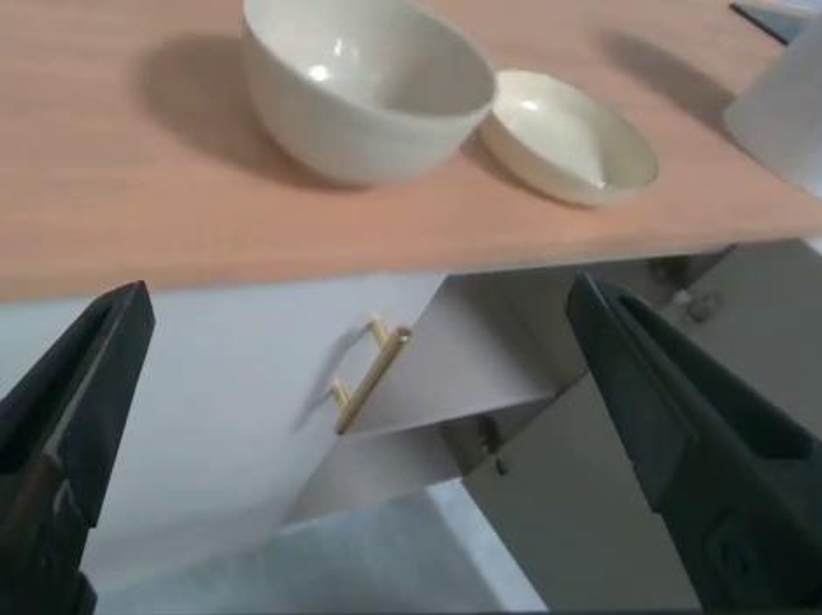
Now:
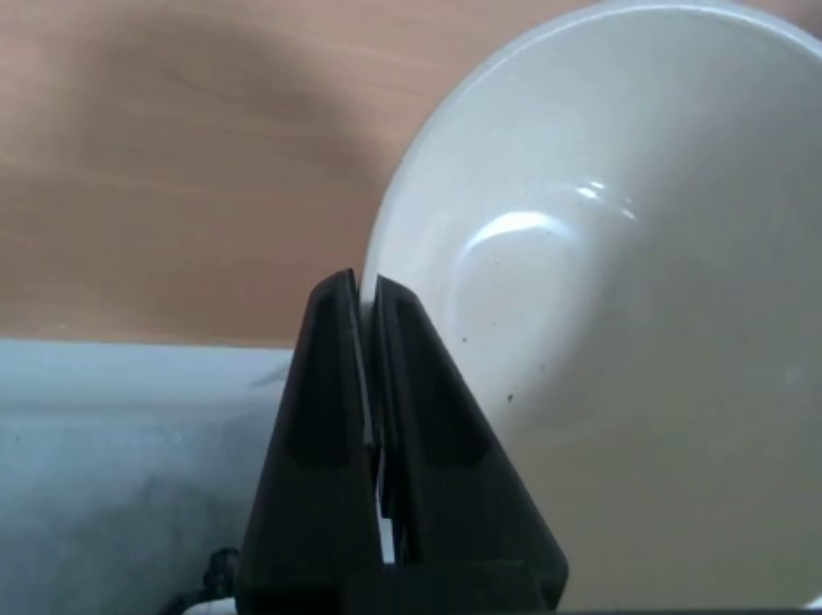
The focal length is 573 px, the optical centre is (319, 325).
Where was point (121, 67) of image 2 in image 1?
[168, 115]
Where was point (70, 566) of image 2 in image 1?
out of view
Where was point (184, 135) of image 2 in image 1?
[223, 145]
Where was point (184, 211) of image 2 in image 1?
[240, 183]
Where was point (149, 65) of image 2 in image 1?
[186, 112]
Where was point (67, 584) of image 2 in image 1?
out of view
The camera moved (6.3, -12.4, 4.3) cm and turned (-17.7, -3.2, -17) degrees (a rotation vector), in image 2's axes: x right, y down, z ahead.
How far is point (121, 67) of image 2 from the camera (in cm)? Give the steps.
Match in image 1: (168, 115)
Lens distortion: small
Corrected for the turn = (168, 115) rotated by (17.7, 3.2, 17) degrees = (285, -154)
Parallax in y = -154 − 67 = -221 px
Pixels from centre = -154 − 325 = -479 px
Depth = (focal length × move down − pixels from centre × move ahead) / parallax = (573 × (-12.4) − (-479) × 4.3) / (-221) = (-7105.2 − (-2059.7)) / (-221) = -5045.5 / (-221) = 22.8 cm
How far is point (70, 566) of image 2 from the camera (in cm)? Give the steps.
Match in image 1: out of view, so can't triangulate
Estimated depth ≈ 83.9 cm
